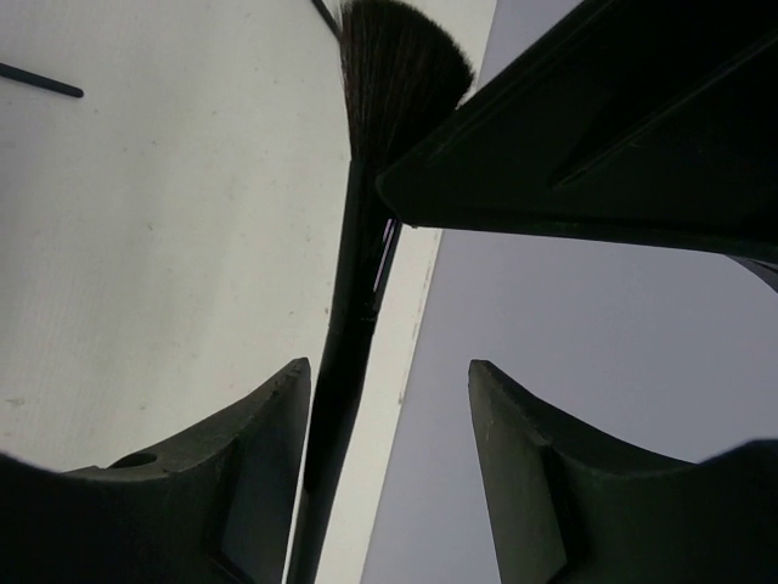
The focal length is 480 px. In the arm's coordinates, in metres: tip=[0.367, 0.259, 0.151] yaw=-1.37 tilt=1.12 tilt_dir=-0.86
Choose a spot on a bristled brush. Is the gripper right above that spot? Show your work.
Bristled brush: at (354, 268)
Where the gripper would land: (77, 282)
Gap right in the picture ≈ -0.026 m, ignoring height (the point only appears right of the landing spot because of the viewpoint)
Gap up in the picture ≈ 0.042 m
Picture right, in the arm's axes = (cos(yaw), sin(yaw)) = (cos(-1.37), sin(-1.37)) = (0.199, -0.980)
Picture up, in the arm's axes = (-sin(yaw), cos(yaw)) = (0.980, 0.199)
Move = gap right × picture right + gap up × picture up = -0.026 × (0.199, -0.980) + 0.042 × (0.980, 0.199) = (0.036, 0.034) m
New position = tip + move = (0.367, 0.259) + (0.036, 0.034) = (0.403, 0.293) m
Distance to move = √(0.036² + 0.034²) = 0.050 m
Lined up (within 0.02 m)? 0.050 ≥ 0.02, so no
